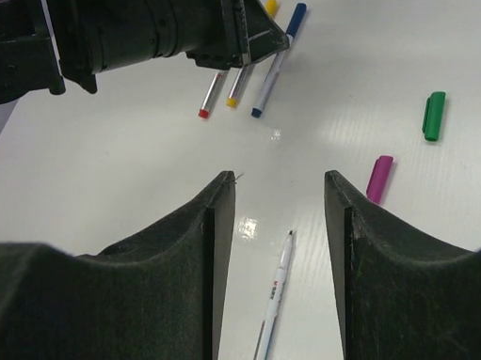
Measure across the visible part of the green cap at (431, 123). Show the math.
Real size ~ 4.3 cm
Endpoints: (429, 141), (437, 91)
Size in pixels = sqrt((437 - 429)**2 + (141 - 91)**2) = 51 px
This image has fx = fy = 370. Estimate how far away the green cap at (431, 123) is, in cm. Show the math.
Distance = focal length * real size / size in pixels = 370 * 4.3 / 51 = 31.2 cm
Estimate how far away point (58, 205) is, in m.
0.487
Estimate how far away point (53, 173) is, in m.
0.522
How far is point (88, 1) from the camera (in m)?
0.232
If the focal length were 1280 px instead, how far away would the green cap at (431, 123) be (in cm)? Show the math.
Distance = focal length * real size / size in pixels = 1280 * 4.3 / 51 = 107.9 cm
